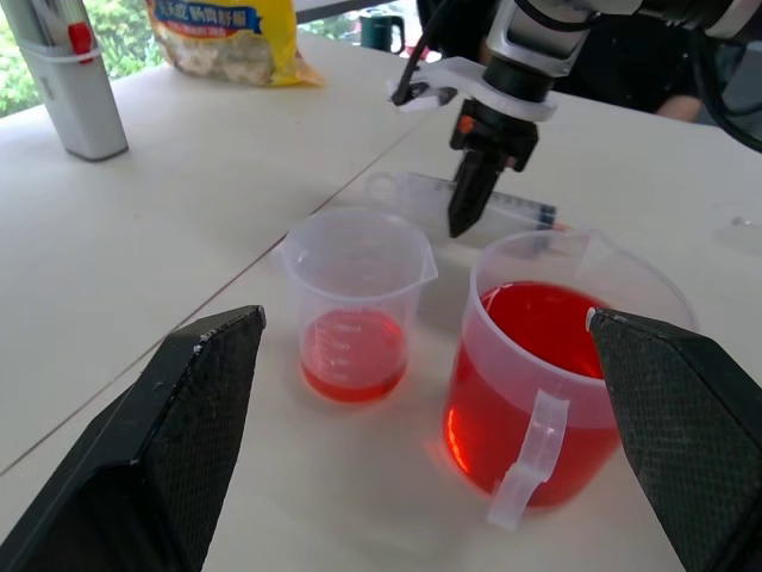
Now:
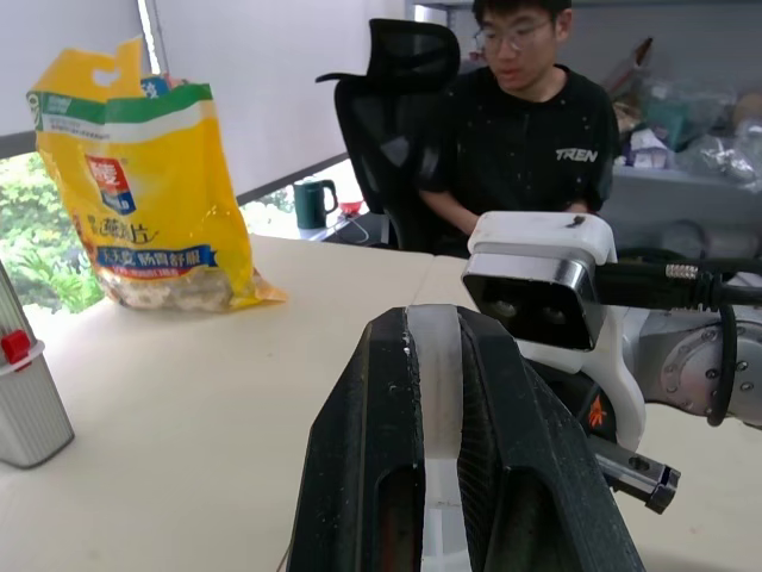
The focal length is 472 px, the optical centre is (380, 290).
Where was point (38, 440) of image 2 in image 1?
[99, 137]
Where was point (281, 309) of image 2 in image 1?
[318, 93]
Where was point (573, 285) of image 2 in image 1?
out of view
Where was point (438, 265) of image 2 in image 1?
hidden
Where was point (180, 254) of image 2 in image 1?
[227, 12]
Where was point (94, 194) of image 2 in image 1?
out of view
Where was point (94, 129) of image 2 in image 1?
out of view
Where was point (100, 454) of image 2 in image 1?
[147, 162]
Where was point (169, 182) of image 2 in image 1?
out of view
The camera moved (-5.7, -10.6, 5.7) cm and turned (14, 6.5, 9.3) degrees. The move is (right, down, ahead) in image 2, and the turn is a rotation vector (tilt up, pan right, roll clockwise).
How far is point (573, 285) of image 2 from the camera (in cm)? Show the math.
Match in image 1: out of view, so can't triangulate
Depth by eye ≈ 14.1 cm
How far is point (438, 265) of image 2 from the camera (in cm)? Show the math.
Match in image 1: hidden, so can't triangulate
Depth by eye ≈ 70.5 cm
